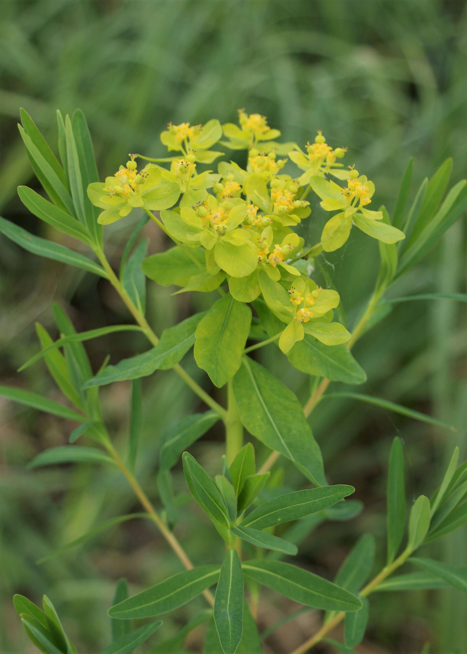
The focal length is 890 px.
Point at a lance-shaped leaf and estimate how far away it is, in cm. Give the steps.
Pixel: (277, 418)
Edge pixels: (241, 366), (324, 485)
Size in the image = √((324 - 241)² + (485 - 366)²) = 145 px
Actual size ≈ 4.2 cm
Depth = focal length · actual size / size in the image = 890 · 4.2 / 145 = 25.8 cm
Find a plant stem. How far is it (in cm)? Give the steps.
Pixel: (155, 339)
Edge pixels: (95, 252), (224, 420)
Size in the image = √((224 - 95)² + (420 - 252)²) = 212 px
Actual size ≈ 6.6 cm
Depth = focal length · actual size / size in the image = 890 · 6.6 / 212 = 27.7 cm
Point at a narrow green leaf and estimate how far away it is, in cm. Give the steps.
Pixel: (87, 172)
Edge pixels: (78, 109), (96, 243)
Size in the image = √((96 - 78)² + (243 - 109)²) = 135 px
Actual size ≈ 4.1 cm
Depth = focal length · actual size / size in the image = 890 · 4.1 / 135 = 27.0 cm
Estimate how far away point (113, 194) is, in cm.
24.2
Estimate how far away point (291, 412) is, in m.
0.256
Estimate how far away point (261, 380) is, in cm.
26.0
